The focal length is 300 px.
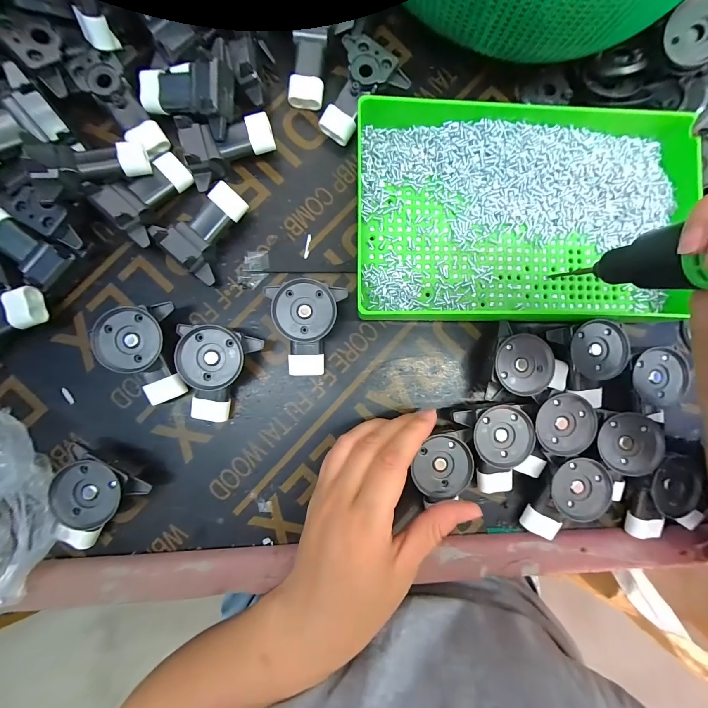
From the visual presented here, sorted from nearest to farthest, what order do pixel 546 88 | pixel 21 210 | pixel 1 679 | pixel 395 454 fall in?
pixel 395 454
pixel 21 210
pixel 546 88
pixel 1 679

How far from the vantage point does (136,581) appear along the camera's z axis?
205 millimetres

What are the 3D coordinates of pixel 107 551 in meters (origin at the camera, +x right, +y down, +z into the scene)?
(-0.178, 0.142, 0.215)

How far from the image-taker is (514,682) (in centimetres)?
17.4

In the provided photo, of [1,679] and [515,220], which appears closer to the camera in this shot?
[515,220]

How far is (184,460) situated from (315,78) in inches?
11.85

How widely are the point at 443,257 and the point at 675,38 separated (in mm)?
229

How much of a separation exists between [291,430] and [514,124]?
0.905 feet

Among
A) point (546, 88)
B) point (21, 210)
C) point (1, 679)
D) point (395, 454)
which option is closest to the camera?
point (395, 454)

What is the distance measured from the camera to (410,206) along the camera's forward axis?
0.740ft

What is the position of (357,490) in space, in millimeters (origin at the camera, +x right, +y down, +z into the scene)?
(2, 80, 175)

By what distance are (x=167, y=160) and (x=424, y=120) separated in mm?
193

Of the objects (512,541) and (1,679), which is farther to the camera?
(1,679)

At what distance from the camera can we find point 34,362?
22.2 cm

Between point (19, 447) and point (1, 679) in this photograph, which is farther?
point (1, 679)

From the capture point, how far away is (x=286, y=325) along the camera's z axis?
7.97 inches

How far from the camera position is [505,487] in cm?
22.2

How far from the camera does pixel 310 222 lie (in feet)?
0.768

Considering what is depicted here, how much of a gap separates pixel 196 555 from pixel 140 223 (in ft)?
0.782

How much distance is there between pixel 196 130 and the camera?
215 mm

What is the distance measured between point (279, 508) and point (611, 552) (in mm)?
252

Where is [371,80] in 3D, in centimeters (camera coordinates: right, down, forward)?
(1.3, -20.0, 21.8)

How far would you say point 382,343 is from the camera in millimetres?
233
